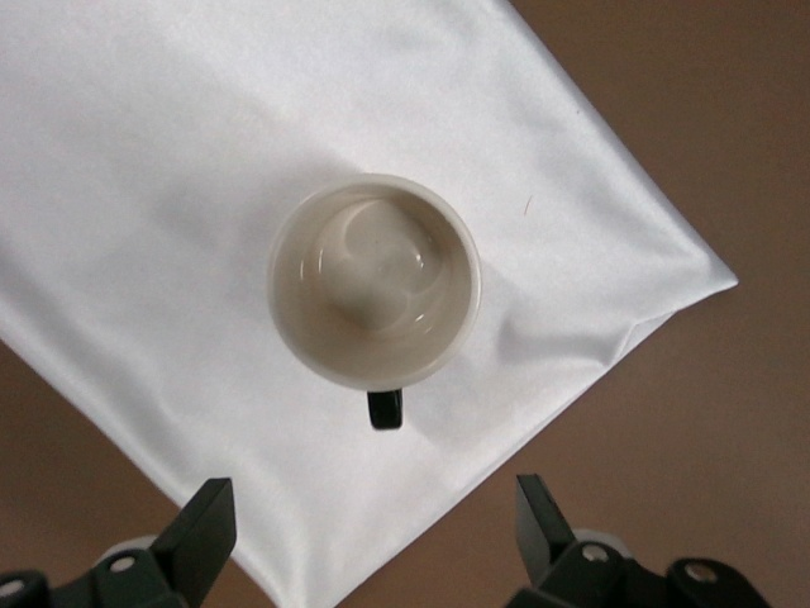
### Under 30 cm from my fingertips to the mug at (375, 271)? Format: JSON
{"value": true}

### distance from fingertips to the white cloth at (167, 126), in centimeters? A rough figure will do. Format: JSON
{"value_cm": 23}

